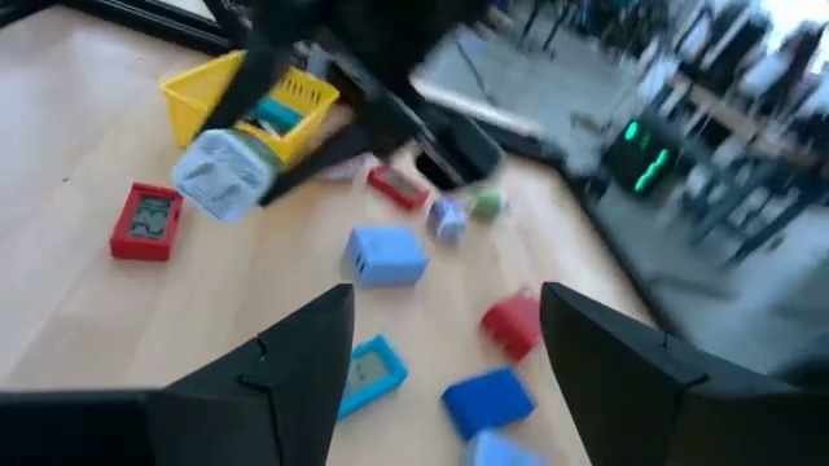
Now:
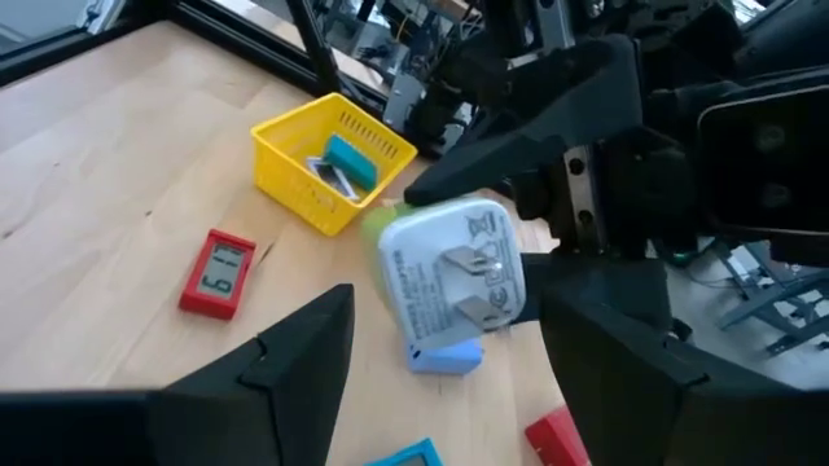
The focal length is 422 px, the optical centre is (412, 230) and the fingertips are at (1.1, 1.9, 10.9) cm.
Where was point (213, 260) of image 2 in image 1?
[140, 210]
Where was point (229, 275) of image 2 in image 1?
[159, 220]
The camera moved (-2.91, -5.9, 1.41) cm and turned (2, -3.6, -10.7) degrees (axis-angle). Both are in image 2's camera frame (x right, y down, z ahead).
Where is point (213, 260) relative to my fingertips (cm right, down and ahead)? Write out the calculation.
Same point in image 1: (140, 210)
Lens distortion: small
With the camera's turn undone = (140, 210) rotated by (-2, 3.6, 10.7) degrees = (183, 179)
Shift in y = 179 - 260 = -81 px
Pixels from centre = 179 - 230 = -51 px
Depth = (focal length * move down - pixels from centre * move ahead) / shift = (422 * (-5.9) - (-51) * 1.41) / (-81) = (-2489.8 - (-71.91)) / (-81) = -2417.89 / (-81) = 29.9 cm
Right of the camera = (x - centre x) * depth / focal length = (213 - 412) * 29.9 / 422 = -14.1 cm
Down from the camera = (y - centre y) * depth / focal length = (260 - 230) * 29.9 / 422 = 2.1 cm
Offset = (right, down, depth) - fingertips = (-14.1, 2.1, 29.9) - (1.1, 1.9, 10.9) = (-15.2, 0.2, 19.0) cm
Would closing now pinch that exact spot? no
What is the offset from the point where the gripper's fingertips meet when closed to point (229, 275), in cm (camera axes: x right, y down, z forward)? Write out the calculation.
Same point in image 1: (159, 220)
Lens distortion: small
With the camera's turn undone = (159, 220) rotated by (-2, 3.6, 10.7) degrees = (199, 192)
Shift in y = 192 - 275 = -83 px
Pixels from centre = 192 - 230 = -38 px
Depth = (focal length * move down - pixels from centre * move ahead) / shift = (422 * (-5.9) - (-38) * 1.41) / (-83) = (-2489.8 - (-53.58)) / (-83) = -2436.22 / (-83) = 29.4 cm
Right of the camera = (x - centre x) * depth / focal length = (229 - 412) * 29.4 / 422 = -12.7 cm
Down from the camera = (y - centre y) * depth / focal length = (275 - 230) * 29.4 / 422 = 3.1 cm
Offset = (right, down, depth) - fingertips = (-12.7, 3.1, 29.4) - (1.1, 1.9, 10.9) = (-13.8, 1.2, 18.5) cm
Would closing now pinch that exact spot? no
